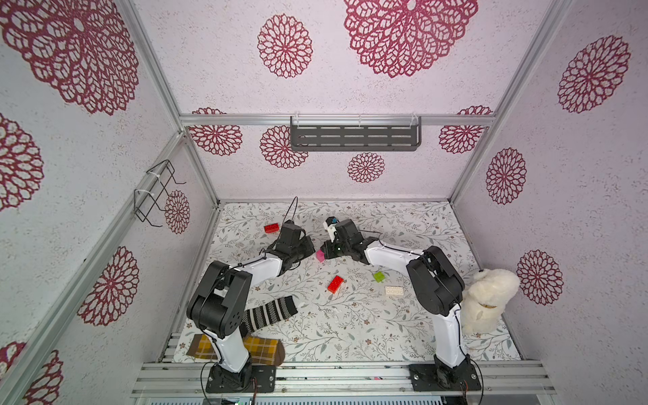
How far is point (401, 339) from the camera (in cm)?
83.4
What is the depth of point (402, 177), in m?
1.188
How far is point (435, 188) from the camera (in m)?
1.241
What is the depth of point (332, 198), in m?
1.279
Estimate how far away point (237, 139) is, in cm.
102.9
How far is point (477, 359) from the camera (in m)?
0.794
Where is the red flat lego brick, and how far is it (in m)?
(337, 281), 0.946 m
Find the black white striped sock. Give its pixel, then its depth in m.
(263, 315), 0.875 m
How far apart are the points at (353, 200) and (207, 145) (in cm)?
71.1
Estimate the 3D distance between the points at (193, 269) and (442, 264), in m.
0.953
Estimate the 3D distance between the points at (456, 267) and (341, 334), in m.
0.538
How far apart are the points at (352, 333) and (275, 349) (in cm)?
25.6
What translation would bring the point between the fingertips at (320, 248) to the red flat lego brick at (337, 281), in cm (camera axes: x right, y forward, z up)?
6.7, -3.6, -12.2
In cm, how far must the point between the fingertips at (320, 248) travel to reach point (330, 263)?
8.5
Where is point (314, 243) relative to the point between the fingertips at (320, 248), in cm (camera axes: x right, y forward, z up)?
-2.4, 9.8, 1.4
